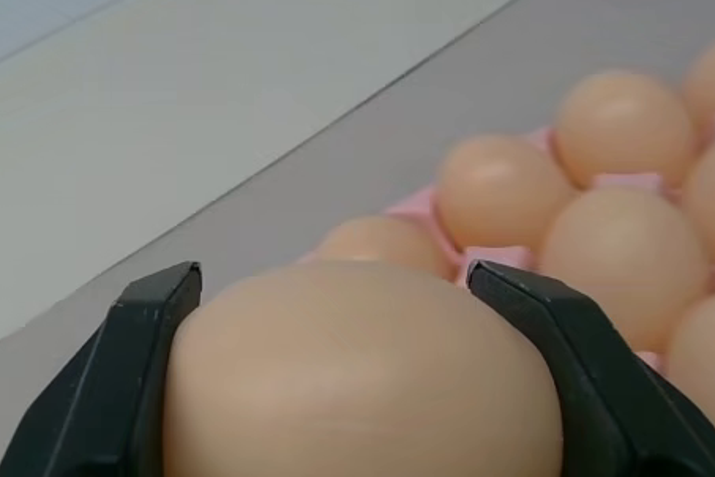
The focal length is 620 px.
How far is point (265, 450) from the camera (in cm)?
6.5
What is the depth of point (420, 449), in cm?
6.3
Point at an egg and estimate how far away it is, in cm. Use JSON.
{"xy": [363, 424], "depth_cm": 6.4}
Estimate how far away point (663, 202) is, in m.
0.156
